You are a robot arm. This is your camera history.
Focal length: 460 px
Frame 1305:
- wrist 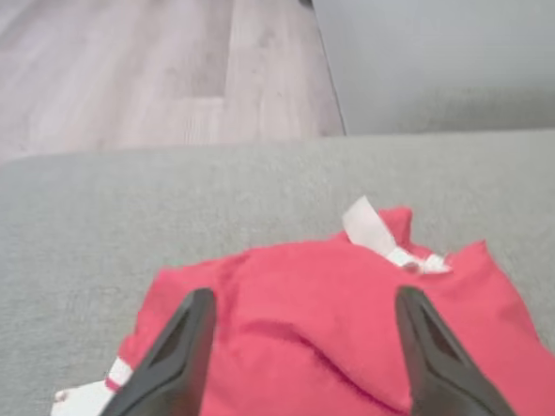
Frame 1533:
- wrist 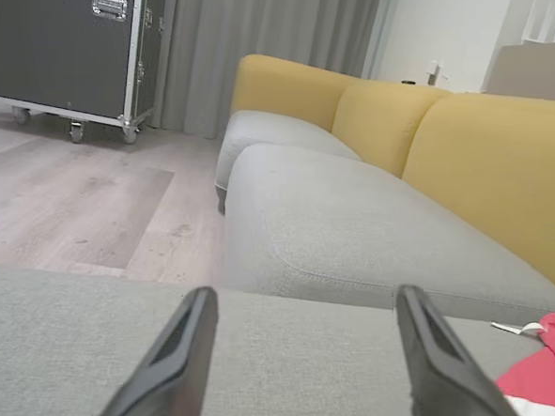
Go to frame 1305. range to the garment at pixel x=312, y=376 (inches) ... 6.1
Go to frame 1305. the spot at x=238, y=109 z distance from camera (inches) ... 45.4
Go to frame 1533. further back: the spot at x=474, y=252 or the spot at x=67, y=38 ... spot at x=67, y=38
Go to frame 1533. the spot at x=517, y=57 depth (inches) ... 67.4
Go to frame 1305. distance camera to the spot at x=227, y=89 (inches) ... 48.3
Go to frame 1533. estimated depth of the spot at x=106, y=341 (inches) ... 12.5
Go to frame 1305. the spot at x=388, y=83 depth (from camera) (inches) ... 24.4
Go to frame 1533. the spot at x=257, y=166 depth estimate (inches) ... 48.8
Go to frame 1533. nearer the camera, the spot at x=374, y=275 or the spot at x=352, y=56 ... spot at x=374, y=275
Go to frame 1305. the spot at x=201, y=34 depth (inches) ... 58.6
